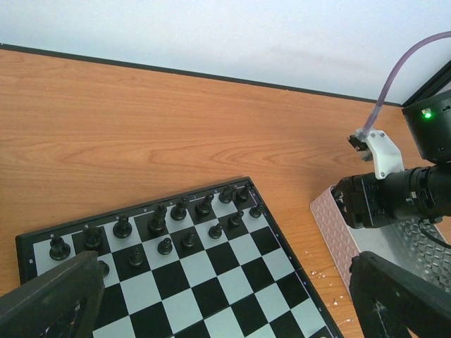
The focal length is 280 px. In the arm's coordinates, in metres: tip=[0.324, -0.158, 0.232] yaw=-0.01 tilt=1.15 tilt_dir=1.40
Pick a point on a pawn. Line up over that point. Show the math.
Pawn: at (165, 246)
Where the gripper would land: below the picture
Offset right in the picture ≈ -0.004 m
Offset up in the picture ≈ 0.087 m
Picture right, in the arm's axes = (cos(yaw), sin(yaw)) = (cos(-0.01), sin(-0.01)) = (1.000, -0.010)
Picture up, in the arm's axes = (-sin(yaw), cos(yaw)) = (0.010, 1.000)
Move = offset right · picture right + offset up · picture up = -0.004 · (1.000, -0.010) + 0.087 · (0.010, 1.000) = (-0.003, 0.087) m
New position = tip + move = (0.324, -0.158) + (-0.003, 0.087) = (0.321, -0.071) m
Distance to move = √((-0.003)² + 0.087²) = 0.087 m
Lined up to begin with (within 0.02 m)? 0.087 ≥ 0.02, so no
